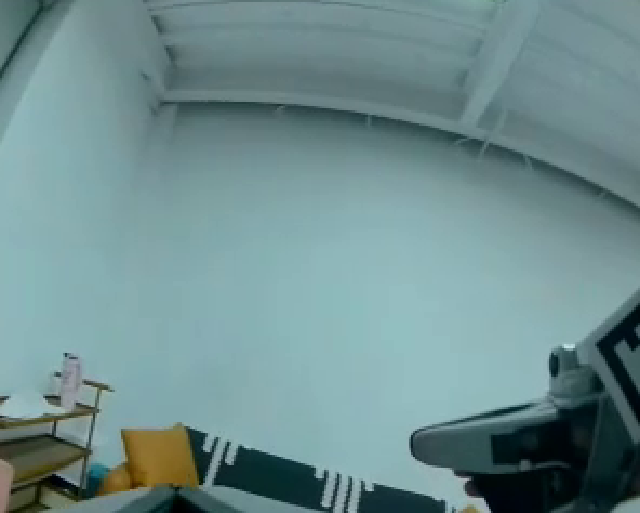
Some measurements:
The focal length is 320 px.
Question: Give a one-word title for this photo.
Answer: Indoors

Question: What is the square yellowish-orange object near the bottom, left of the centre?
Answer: It is a cushion.

Question: depth from camera for the spot at (x=193, y=135)
Answer: About 2.30 meters

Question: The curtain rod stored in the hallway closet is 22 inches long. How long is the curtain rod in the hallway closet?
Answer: The curtain rod is 22 inches long.

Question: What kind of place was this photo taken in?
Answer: It is an indoor room with plain pale walls and a white beamed ceiling.

